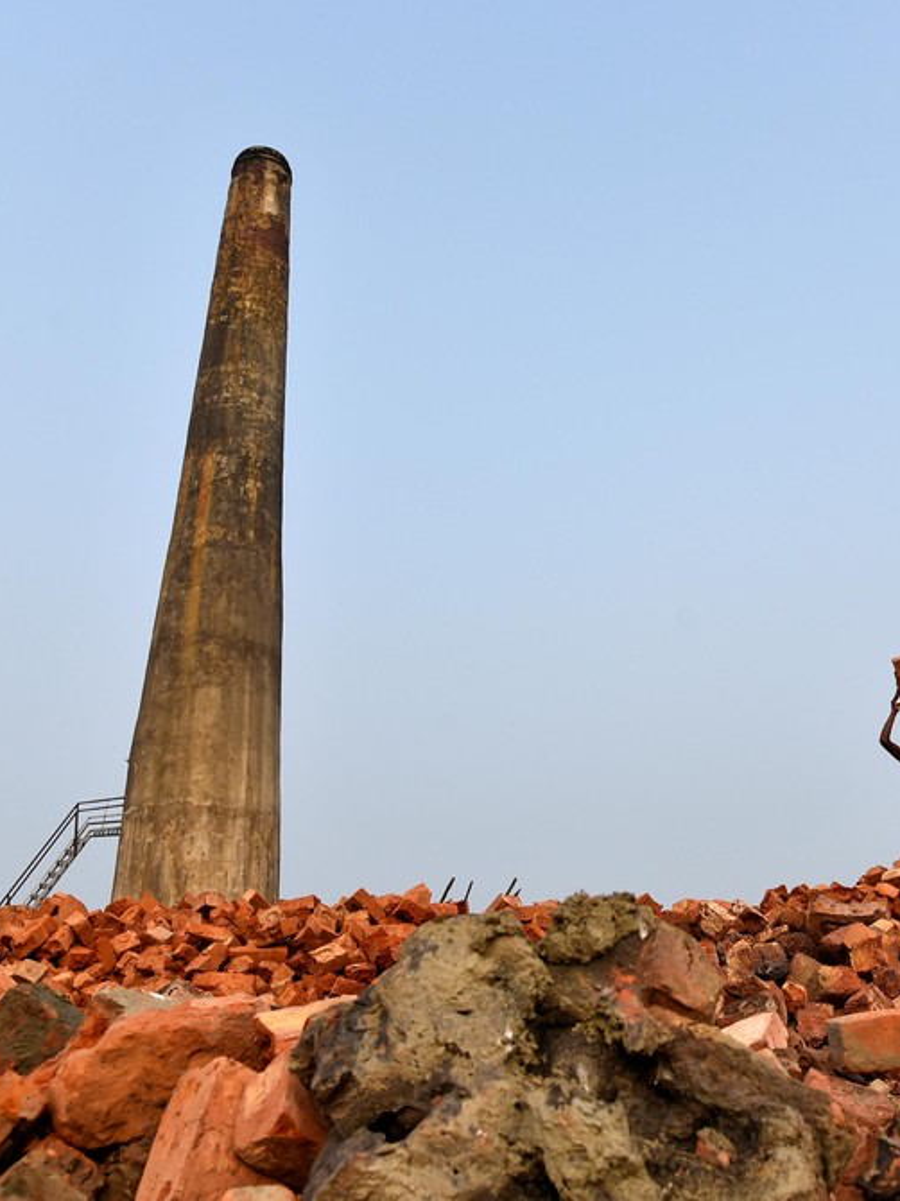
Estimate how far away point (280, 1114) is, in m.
3.059
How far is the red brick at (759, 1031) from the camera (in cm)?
412.5
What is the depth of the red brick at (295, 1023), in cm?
372.5
